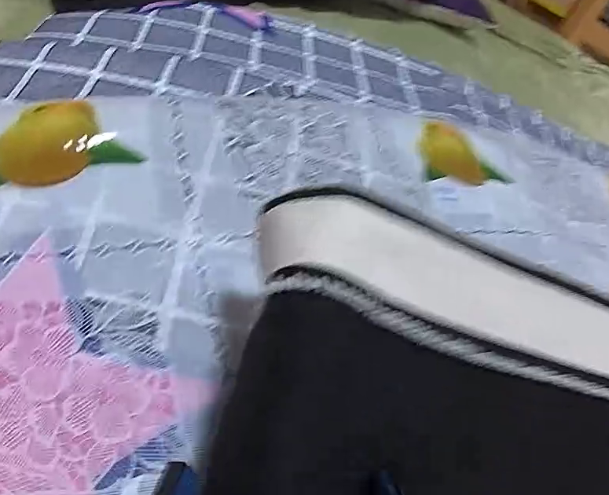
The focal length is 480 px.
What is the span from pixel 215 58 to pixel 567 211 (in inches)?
11.05

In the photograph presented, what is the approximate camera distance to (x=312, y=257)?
0.434 feet

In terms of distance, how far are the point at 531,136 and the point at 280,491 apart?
16.52 inches

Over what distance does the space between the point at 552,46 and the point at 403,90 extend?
594 millimetres

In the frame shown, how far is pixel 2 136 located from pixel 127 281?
4.57 inches

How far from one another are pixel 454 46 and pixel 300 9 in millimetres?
205

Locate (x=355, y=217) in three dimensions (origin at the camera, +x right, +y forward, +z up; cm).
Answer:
(1.5, 14.4, 0.9)

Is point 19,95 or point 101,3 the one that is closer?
point 19,95

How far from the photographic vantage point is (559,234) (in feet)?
1.00

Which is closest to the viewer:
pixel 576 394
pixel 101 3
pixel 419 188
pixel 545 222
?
pixel 576 394

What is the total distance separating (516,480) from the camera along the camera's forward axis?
120 mm

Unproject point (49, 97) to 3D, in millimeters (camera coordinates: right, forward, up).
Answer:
(-143, 243, 93)

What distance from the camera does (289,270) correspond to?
13.2 cm

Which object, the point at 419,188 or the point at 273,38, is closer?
the point at 419,188

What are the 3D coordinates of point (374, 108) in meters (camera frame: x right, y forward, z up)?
(0.048, 0.326, 0.098)

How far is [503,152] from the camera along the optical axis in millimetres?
353

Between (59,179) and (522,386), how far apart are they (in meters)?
0.21

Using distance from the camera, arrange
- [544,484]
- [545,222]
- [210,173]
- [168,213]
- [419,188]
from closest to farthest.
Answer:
1. [544,484]
2. [168,213]
3. [210,173]
4. [419,188]
5. [545,222]

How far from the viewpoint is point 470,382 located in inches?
5.22

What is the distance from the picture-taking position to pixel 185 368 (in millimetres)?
165

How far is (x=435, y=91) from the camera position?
0.40 metres

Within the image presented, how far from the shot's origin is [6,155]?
20.3 centimetres

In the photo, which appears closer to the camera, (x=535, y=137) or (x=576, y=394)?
(x=576, y=394)
